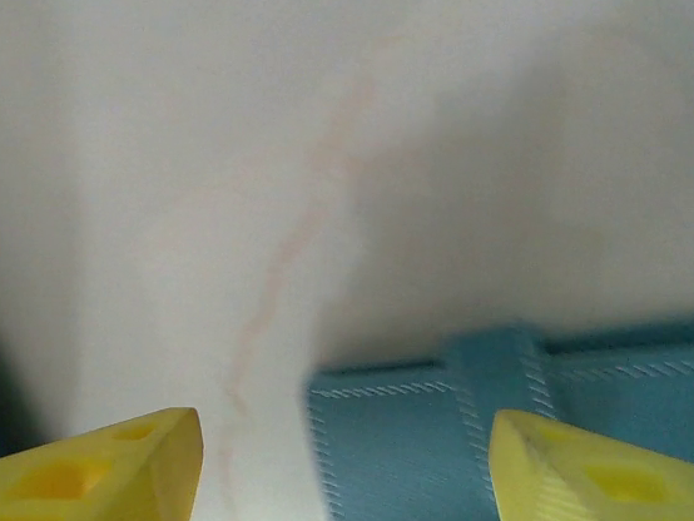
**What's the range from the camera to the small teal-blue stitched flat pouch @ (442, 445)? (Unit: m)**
0.117 m

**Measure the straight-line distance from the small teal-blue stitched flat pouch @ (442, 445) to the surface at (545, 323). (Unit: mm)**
38 mm

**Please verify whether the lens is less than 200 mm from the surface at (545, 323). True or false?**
True

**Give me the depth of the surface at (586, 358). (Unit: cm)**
10.6 cm

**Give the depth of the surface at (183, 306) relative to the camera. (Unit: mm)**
144 mm

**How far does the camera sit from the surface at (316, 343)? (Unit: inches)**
5.3 in

